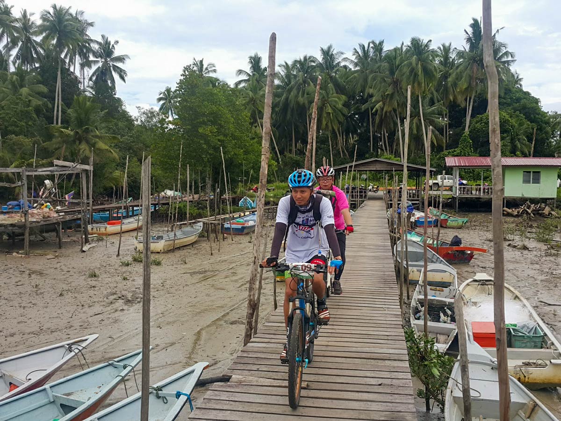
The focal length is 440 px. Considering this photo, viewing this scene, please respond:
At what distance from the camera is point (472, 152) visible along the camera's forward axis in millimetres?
35844

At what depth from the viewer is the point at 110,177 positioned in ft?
98.0

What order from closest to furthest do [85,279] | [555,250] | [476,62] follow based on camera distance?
[85,279]
[555,250]
[476,62]

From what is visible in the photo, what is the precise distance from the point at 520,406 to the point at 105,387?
4551 millimetres

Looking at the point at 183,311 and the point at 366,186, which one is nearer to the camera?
the point at 183,311

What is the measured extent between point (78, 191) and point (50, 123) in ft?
36.2

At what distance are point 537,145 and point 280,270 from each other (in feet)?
139

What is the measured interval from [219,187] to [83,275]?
11239mm

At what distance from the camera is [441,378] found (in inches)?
197

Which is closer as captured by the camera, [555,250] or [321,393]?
[321,393]

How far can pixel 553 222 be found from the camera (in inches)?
889

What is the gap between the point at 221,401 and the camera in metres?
3.66

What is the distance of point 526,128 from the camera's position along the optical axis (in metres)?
38.1

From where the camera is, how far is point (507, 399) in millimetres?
3580

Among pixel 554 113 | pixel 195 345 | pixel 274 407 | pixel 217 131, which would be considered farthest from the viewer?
pixel 554 113

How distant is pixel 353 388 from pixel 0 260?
14.9 metres

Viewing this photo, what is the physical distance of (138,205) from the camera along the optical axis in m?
27.3

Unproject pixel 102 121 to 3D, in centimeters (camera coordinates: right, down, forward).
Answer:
(-1364, -683, 3384)

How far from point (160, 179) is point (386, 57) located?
881 inches

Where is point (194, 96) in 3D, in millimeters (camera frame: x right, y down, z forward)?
(-4582, -6106, 23578)

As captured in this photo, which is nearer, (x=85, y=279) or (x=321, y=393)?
(x=321, y=393)

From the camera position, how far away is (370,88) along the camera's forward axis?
40.8 meters

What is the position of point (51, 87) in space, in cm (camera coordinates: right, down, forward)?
(-1971, -1055, 3794)
